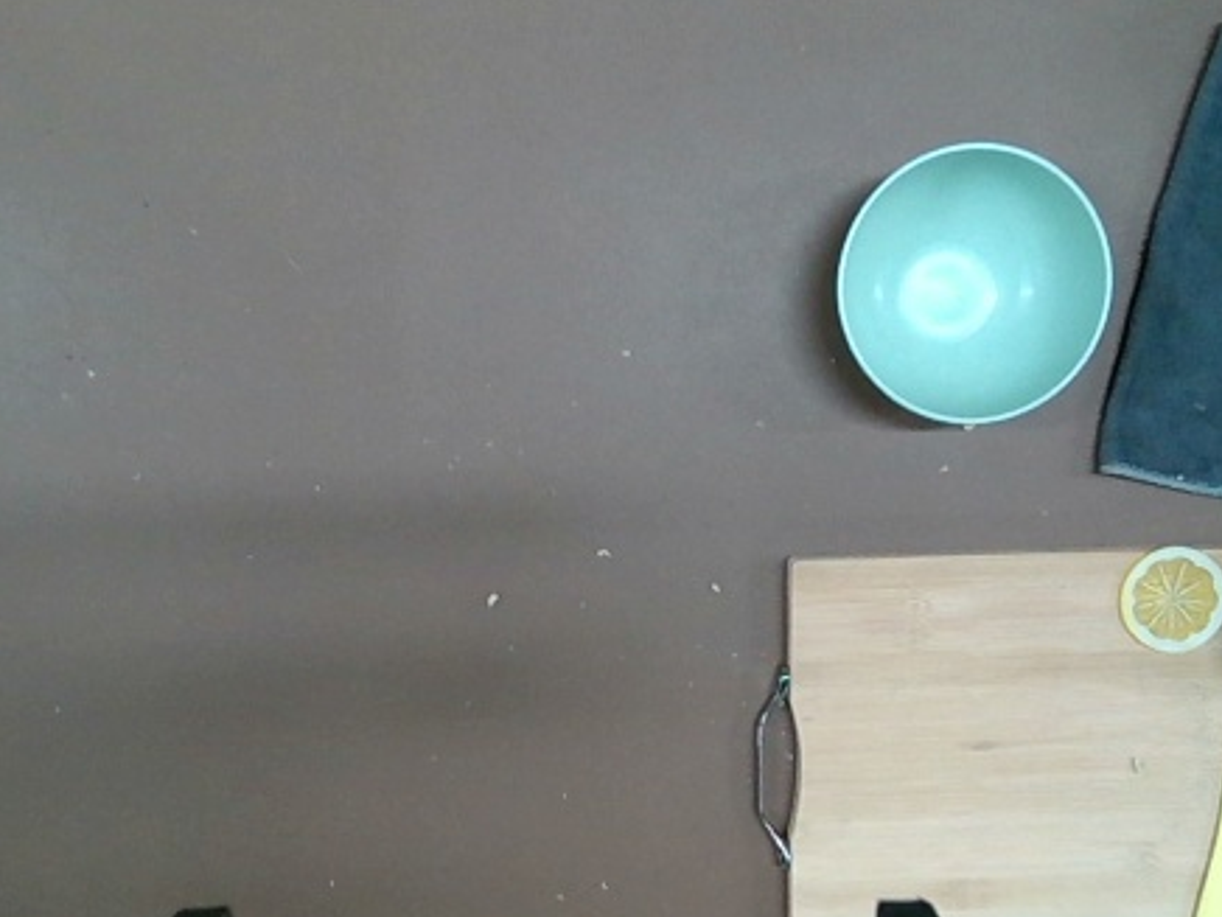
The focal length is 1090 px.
Distance of the cutting board located at 1007,766 from the lens, in cm? A rough figure will do. Return JSON.
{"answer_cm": 60}
Test: the blue bowl located at 976,253 width greater than 30 cm? Return JSON.
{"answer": false}
The blue bowl located at 976,253 — depth, in cm? A rough figure will do. Return JSON.
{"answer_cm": 56}
